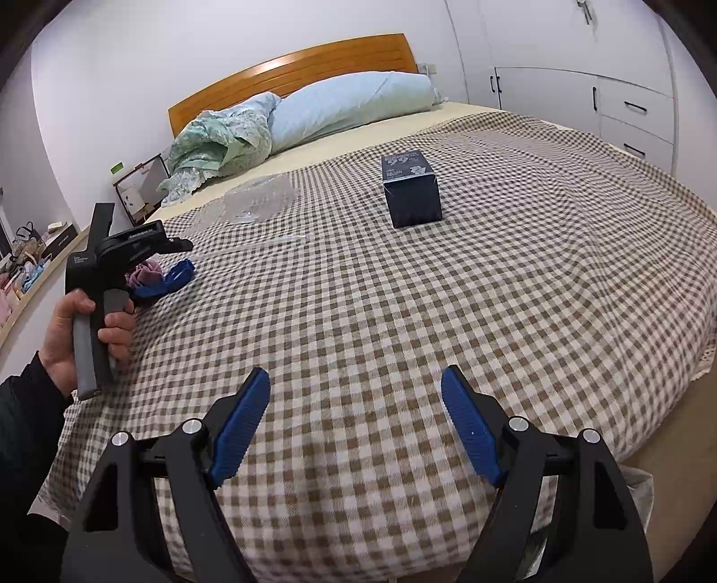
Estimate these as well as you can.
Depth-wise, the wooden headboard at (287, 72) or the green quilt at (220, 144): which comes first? the green quilt
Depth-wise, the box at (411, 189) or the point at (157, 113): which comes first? the box at (411, 189)
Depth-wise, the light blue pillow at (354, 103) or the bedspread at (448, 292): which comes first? the bedspread
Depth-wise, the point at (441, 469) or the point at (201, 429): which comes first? the point at (201, 429)
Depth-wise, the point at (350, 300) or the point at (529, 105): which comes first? the point at (350, 300)
